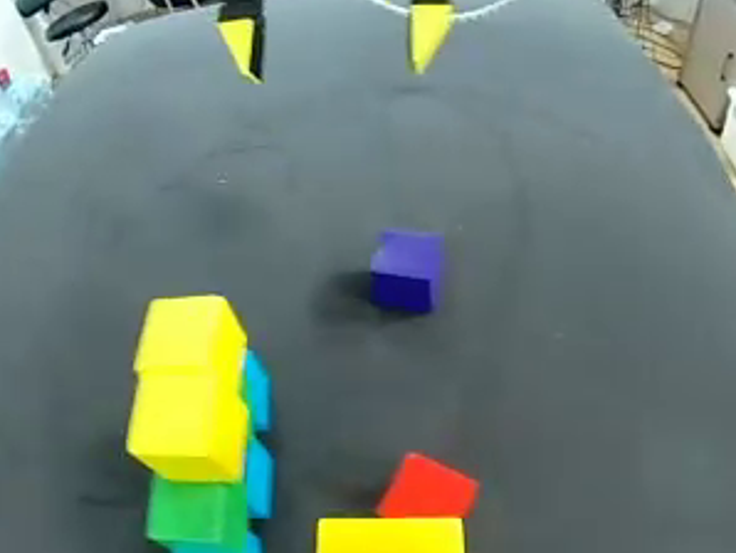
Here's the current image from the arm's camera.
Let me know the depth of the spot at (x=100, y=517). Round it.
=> approximately 22 cm
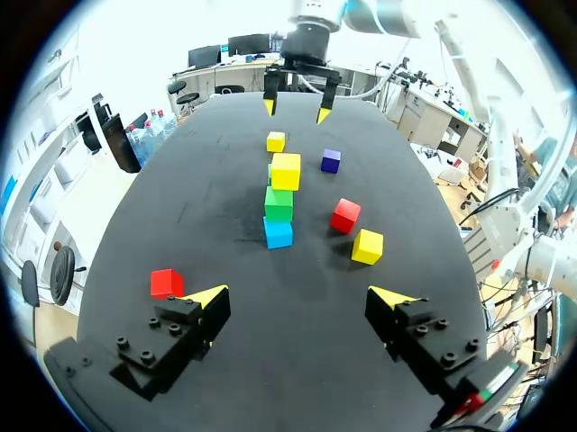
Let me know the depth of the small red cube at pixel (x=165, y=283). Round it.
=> approximately 16 cm
